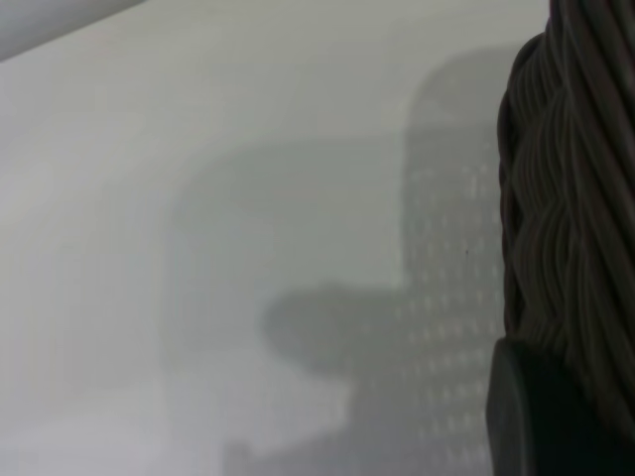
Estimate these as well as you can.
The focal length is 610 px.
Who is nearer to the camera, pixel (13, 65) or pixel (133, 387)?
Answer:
pixel (133, 387)
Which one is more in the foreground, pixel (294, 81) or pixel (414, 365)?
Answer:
pixel (414, 365)
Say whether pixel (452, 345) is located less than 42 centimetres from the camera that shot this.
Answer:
yes
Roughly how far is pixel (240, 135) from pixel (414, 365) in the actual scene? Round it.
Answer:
12 centimetres
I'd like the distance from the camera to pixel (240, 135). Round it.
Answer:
27 centimetres
